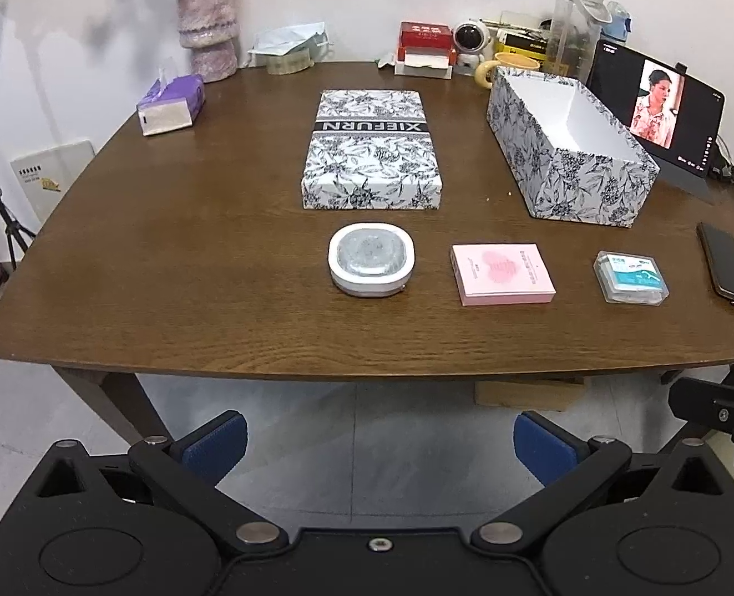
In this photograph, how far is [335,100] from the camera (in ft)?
2.021

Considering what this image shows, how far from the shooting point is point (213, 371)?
35.2 centimetres

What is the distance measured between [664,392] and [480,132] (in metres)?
1.140

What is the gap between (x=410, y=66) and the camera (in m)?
0.773

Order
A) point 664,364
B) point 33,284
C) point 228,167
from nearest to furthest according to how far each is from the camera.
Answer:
point 664,364
point 33,284
point 228,167

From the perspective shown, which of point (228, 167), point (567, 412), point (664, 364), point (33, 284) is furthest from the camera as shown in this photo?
point (567, 412)

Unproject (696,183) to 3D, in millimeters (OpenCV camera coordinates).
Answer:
(648, -235, 599)

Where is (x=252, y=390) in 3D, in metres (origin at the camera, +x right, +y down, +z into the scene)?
(-0.341, 0.272, 1.165)

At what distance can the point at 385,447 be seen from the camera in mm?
1063

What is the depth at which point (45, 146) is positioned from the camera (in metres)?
0.996

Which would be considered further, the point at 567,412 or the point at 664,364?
the point at 567,412

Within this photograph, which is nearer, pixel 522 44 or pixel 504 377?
pixel 504 377

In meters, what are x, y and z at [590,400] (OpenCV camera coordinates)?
(0.698, 0.315, 1.127)

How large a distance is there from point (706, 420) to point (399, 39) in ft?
2.890

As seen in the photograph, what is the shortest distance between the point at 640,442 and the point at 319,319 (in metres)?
1.178

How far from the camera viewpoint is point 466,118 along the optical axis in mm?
664

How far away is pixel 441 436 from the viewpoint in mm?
1081

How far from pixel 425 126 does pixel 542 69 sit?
443 millimetres

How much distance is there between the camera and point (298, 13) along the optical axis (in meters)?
0.784

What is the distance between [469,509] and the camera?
0.948 meters

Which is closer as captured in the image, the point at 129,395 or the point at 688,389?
the point at 688,389

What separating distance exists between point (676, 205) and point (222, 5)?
0.963 m

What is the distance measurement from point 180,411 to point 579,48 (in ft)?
4.591
